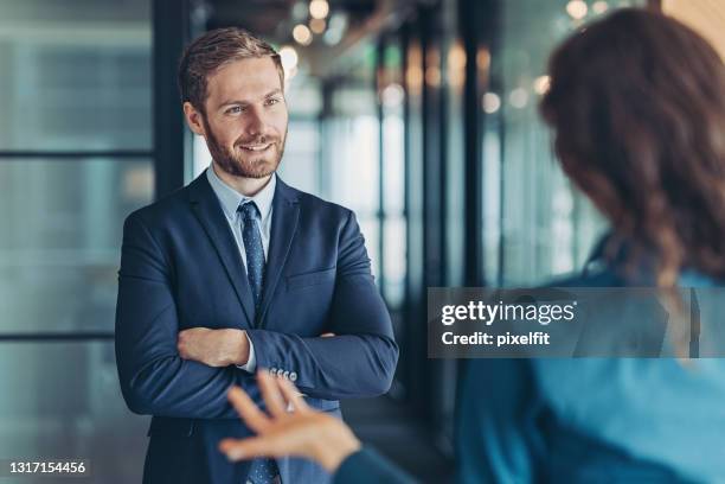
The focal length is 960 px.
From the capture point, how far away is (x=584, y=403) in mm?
1019

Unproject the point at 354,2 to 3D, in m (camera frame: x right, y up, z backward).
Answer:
(-0.06, 1.87, -7.50)

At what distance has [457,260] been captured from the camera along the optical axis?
5.30 meters

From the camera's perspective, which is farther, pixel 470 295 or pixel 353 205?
pixel 353 205

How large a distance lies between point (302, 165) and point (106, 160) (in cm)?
949

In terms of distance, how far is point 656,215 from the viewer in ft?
3.41

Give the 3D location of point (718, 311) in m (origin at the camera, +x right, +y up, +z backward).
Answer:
(0.48, -0.09, -1.29)

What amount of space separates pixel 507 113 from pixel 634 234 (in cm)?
331

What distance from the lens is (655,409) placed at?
3.43ft

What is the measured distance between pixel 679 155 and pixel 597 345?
0.23 m

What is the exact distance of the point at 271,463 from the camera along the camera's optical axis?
179 centimetres

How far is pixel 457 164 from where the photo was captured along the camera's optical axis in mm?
5406

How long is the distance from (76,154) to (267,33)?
6.51 metres

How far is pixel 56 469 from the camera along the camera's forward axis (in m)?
2.40

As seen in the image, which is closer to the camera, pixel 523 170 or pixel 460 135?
pixel 523 170

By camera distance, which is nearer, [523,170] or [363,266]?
[363,266]

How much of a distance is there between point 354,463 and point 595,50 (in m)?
0.52

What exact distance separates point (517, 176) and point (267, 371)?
104 inches

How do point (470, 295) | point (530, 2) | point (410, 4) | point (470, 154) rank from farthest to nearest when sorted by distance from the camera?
1. point (410, 4)
2. point (470, 154)
3. point (530, 2)
4. point (470, 295)

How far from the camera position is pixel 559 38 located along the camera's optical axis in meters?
3.06

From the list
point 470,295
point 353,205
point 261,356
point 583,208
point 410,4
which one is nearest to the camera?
point 261,356

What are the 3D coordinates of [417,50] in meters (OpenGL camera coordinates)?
(0.38, 1.31, -6.55)

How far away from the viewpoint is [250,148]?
183 centimetres
